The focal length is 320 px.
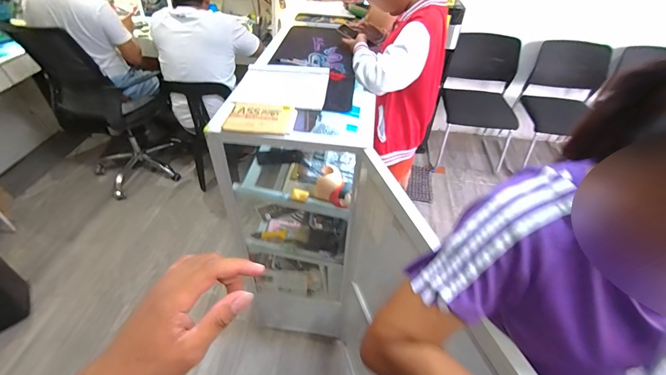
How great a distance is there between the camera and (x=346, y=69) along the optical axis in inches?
41.65

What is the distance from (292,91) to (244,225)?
1.20 metres

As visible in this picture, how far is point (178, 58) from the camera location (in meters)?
1.69

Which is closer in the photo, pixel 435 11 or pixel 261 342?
pixel 435 11

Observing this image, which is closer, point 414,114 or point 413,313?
point 413,313

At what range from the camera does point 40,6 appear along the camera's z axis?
1.52 metres

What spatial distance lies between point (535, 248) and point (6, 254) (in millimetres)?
2282

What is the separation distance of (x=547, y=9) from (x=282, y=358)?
2324 mm

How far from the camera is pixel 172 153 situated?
2340 mm

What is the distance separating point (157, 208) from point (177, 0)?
45.01 inches

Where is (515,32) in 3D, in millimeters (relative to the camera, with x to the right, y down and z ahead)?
(1146, -972, 2035)

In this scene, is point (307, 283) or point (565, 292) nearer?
point (565, 292)

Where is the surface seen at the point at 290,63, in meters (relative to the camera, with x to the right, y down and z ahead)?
(-0.139, -0.405, 1.058)

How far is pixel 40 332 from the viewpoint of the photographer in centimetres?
136.5

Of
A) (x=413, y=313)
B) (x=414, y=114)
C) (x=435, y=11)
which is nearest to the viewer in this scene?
(x=413, y=313)

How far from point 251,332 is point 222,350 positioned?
13.0 cm

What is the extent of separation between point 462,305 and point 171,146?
2443 mm

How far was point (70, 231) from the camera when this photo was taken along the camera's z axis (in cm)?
182.2

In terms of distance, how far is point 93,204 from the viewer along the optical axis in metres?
1.97

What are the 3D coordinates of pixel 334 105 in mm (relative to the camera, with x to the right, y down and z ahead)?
(3, -224, 887)

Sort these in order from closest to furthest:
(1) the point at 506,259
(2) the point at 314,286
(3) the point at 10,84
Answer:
1. (1) the point at 506,259
2. (2) the point at 314,286
3. (3) the point at 10,84

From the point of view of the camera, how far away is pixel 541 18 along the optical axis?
191.7cm

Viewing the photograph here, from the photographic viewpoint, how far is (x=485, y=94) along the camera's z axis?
2.06 m
